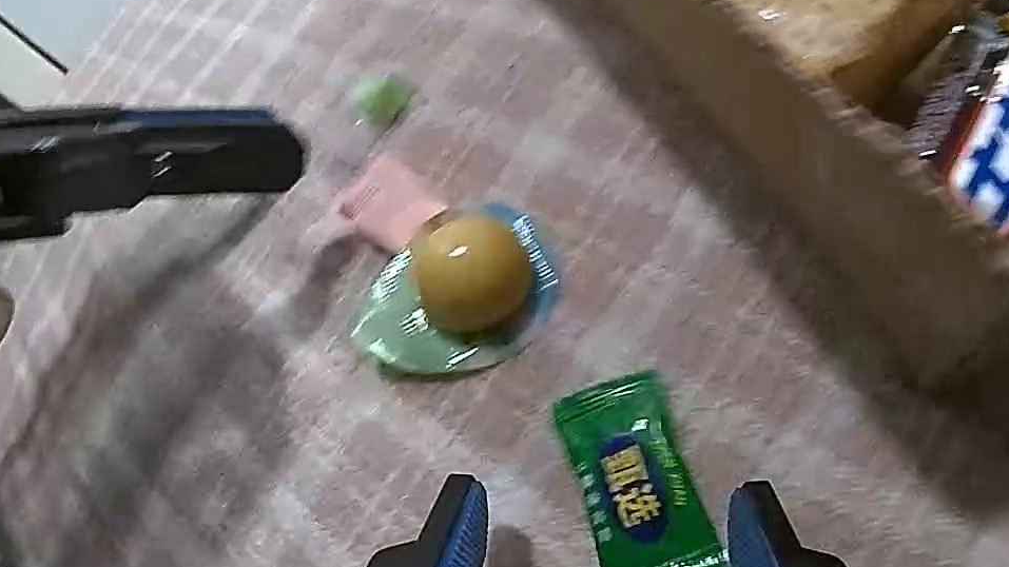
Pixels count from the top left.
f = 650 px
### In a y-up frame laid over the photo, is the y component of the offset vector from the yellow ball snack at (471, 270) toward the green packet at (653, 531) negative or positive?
negative

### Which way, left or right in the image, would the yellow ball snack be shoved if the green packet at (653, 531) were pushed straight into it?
left

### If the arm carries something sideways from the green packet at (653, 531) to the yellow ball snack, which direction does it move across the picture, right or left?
left

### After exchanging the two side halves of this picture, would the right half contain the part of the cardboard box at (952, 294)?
no

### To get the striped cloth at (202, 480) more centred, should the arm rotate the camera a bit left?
yes

